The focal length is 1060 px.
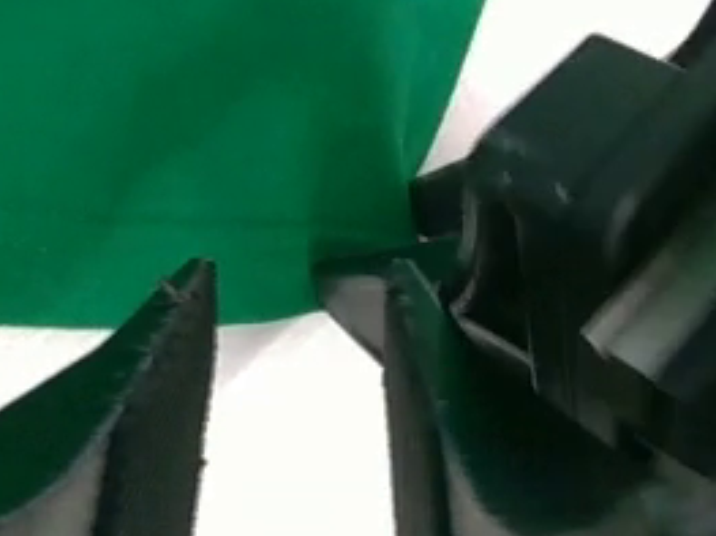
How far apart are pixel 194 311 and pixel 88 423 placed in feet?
0.15

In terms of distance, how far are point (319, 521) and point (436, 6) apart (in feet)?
0.38

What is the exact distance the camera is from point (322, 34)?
0.632ft

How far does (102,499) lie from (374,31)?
0.443 ft

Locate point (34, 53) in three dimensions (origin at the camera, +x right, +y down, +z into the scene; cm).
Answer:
(-5.1, -3.4, 16.4)

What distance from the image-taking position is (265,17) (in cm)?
18.5

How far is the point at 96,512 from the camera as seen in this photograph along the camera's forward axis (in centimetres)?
7.9

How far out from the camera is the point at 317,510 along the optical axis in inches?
9.39

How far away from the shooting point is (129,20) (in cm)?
17.0

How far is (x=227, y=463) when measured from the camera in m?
0.22

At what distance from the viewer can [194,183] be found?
18.8cm

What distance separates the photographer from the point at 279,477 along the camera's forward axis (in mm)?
229

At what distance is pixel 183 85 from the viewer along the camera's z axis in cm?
18.1

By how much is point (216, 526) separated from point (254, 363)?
0.120ft

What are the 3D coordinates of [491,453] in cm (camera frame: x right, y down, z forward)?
(1.0, 1.4, 8.2)

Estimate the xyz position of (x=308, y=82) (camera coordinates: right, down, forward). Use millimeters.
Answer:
(-9, -34, 195)
